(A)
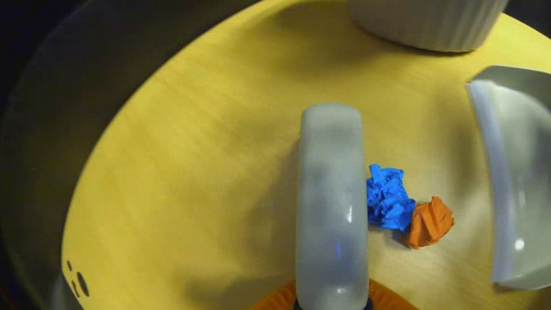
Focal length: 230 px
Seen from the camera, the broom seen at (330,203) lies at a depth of eleven centimetres.
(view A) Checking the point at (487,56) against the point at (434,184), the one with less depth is the point at (434,184).
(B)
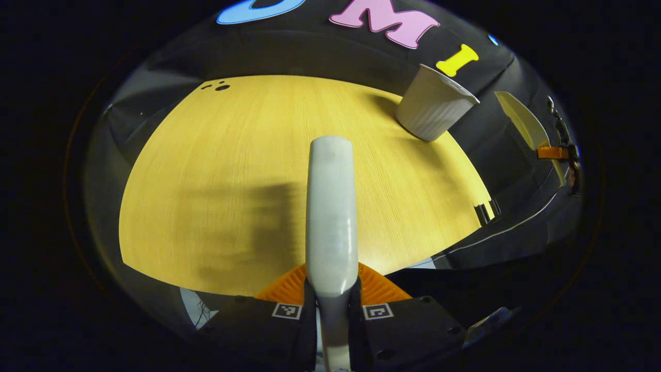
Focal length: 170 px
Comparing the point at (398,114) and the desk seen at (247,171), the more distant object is the point at (398,114).
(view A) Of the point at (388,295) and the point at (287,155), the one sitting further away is the point at (287,155).
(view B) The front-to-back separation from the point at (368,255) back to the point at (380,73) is twenty-six centimetres.
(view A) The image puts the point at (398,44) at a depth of nineteen centimetres.
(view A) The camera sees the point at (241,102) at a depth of twenty-one centimetres.
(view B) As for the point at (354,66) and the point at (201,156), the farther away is the point at (354,66).
